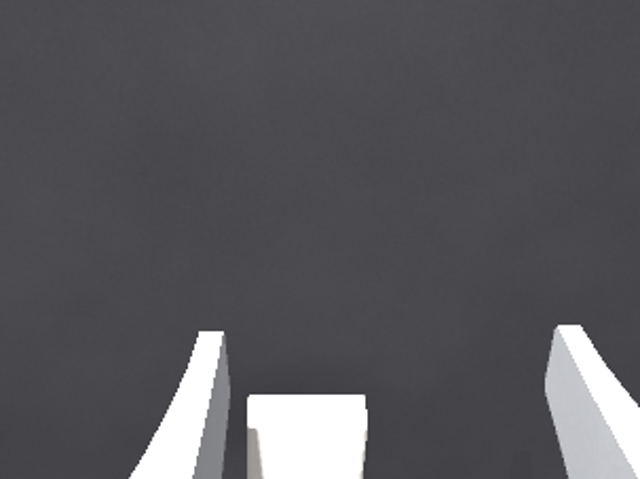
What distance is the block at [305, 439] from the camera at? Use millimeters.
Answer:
197 millimeters, roughly.
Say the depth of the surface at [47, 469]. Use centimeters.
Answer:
21.6 centimeters.
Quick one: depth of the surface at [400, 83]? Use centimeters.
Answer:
Somewhere near 16.3 centimeters.
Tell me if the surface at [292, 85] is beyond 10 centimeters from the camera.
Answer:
yes
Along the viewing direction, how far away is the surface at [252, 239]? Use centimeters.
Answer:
18.1 centimeters from the camera.
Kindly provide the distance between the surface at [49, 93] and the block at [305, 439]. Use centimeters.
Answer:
It comes to 10.0 centimeters.
